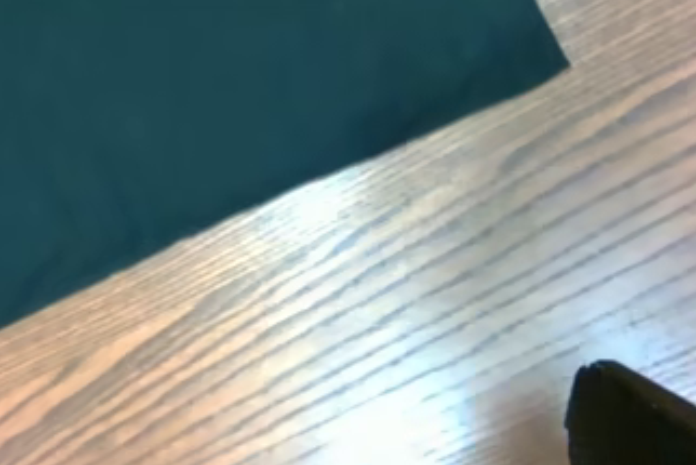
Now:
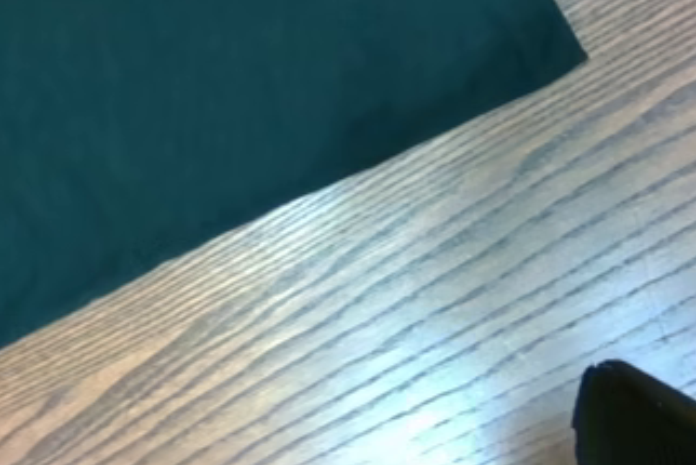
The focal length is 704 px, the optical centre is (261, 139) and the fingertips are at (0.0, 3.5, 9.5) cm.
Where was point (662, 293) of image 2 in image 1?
[632, 281]
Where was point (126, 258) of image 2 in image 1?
[143, 238]
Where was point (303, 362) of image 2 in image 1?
[304, 337]
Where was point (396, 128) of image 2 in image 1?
[397, 125]
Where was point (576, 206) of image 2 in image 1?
[555, 200]
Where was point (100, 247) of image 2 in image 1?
[121, 226]
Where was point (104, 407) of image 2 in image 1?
[117, 376]
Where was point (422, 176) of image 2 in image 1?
[418, 168]
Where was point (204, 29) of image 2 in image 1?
[227, 27]
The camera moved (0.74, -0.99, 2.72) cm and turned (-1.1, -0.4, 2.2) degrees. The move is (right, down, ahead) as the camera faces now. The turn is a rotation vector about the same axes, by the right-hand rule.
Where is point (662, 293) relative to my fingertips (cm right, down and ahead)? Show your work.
Same point in image 1: (632, 281)
Lens distortion: small
Without the rotation = (632, 281) rotated by (1.1, 0.4, -2.2) degrees = (642, 253)
Shift in y = 253 - 293 = -40 px
Pixels from centre = 253 - 139 = 114 px
Depth = (focal length * move down - pixels from centre * move ahead) / shift = (704 * (-0.99) - 114 * 2.72) / (-40) = (-696.96 - 310.08) / (-40) = -1007.04 / (-40) = 25.2 cm
Right of the camera = (x - centre x) * depth / focal length = (662 - 261) * 25.2 / 704 = 14.4 cm
Down from the camera = (y - centre y) * depth / focal length = (293 - 139) * 25.2 / 704 = 5.5 cm
Offset = (right, down, depth) - fingertips = (14.4, 5.5, 25.2) - (0.0, 3.5, 9.5) = (14.4, 2.0, 15.7) cm
If I closed now, would that point be between the fingertips? no
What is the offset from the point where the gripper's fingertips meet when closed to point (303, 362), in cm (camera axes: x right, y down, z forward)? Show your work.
Same point in image 1: (304, 337)
Lens distortion: small
Without the rotation = (304, 337) rotated by (1.1, 0.4, -2.2) degrees = (316, 321)
Shift in y = 321 - 362 = -41 px
Pixels from centre = 321 - 139 = 182 px
Depth = (focal length * move down - pixels from centre * move ahead) / shift = (704 * (-0.99) - 182 * 2.72) / (-41) = (-696.96 - 495.04) / (-41) = -1192 / (-41) = 29.1 cm
Right of the camera = (x - centre x) * depth / focal length = (303 - 261) * 29.1 / 704 = 1.7 cm
Down from the camera = (y - centre y) * depth / focal length = (362 - 139) * 29.1 / 704 = 9.2 cm
Offset = (right, down, depth) - fingertips = (1.7, 9.2, 29.1) - (0.0, 3.5, 9.5) = (1.7, 5.7, 19.6) cm
If I closed now, would that point be between the fingertips? no
